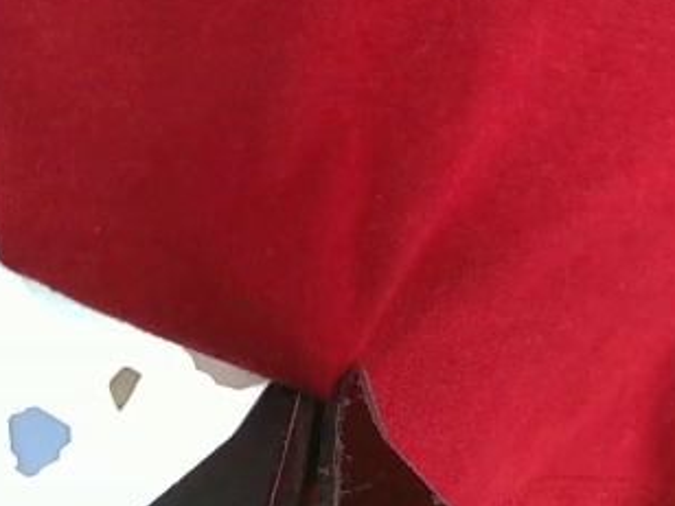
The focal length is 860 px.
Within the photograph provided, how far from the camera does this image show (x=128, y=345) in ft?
0.53

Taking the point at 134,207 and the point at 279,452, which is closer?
the point at 279,452

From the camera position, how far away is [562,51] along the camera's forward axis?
13.5cm

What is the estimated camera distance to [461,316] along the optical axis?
0.16m

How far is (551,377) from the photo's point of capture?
17.8cm

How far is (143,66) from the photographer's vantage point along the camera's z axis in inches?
4.88

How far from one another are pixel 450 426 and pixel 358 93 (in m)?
0.08

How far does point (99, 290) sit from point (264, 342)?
0.098 ft

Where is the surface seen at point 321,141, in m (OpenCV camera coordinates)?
(-0.002, -0.018, 0.135)

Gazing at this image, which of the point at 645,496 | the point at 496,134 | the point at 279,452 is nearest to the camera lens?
the point at 279,452

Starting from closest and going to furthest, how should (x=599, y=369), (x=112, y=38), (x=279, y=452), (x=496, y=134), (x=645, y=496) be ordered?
1. (x=279, y=452)
2. (x=112, y=38)
3. (x=496, y=134)
4. (x=599, y=369)
5. (x=645, y=496)

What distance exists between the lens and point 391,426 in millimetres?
173

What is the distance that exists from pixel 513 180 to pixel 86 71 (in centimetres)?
7.2

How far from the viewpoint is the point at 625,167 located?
0.495 ft

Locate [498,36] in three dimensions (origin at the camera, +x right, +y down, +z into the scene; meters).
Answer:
(0.025, -0.033, 0.130)

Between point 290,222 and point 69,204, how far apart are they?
0.116ft

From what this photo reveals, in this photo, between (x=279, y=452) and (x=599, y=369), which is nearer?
(x=279, y=452)

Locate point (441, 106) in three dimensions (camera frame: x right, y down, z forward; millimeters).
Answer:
(17, -23, 135)

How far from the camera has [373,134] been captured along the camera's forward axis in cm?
13.7

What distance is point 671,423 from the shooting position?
19.8cm

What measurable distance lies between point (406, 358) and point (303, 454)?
0.07 m

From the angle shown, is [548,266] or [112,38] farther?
[548,266]
